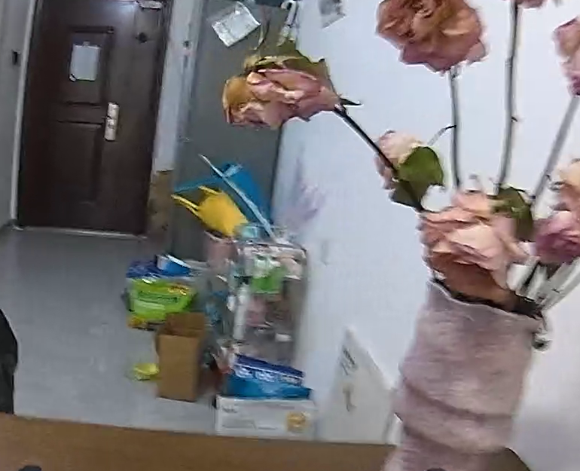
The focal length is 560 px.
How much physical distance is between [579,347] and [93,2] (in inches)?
181.81

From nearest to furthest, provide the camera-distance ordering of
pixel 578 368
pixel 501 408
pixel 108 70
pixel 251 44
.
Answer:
1. pixel 501 408
2. pixel 578 368
3. pixel 251 44
4. pixel 108 70

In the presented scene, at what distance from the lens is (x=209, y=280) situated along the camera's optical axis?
2731mm

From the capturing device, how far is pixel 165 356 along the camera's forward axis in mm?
2098

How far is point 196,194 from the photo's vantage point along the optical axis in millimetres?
2910

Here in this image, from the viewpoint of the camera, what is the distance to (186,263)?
291.3 cm

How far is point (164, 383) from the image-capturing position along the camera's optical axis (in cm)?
211.1

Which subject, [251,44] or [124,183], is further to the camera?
[124,183]

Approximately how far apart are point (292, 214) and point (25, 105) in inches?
119.54

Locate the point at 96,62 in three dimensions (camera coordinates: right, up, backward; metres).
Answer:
(-1.555, 1.494, -4.350)

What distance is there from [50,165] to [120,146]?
61.9 centimetres

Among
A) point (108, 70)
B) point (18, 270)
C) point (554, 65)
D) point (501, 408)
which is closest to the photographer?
point (501, 408)

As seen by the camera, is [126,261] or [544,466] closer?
[544,466]

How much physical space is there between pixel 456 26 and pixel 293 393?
1570 millimetres

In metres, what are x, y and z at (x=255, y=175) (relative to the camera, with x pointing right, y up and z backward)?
(-0.181, 0.324, -3.029)

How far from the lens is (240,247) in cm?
223.3

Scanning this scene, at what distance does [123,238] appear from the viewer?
179.70 inches

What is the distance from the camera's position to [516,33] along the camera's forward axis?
396 mm

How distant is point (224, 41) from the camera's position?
2.85 metres

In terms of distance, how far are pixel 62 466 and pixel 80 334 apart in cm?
224.6

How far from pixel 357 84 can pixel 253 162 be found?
1.31 metres

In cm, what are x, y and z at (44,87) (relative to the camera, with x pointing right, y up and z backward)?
(-199.6, 131.9, -428.9)
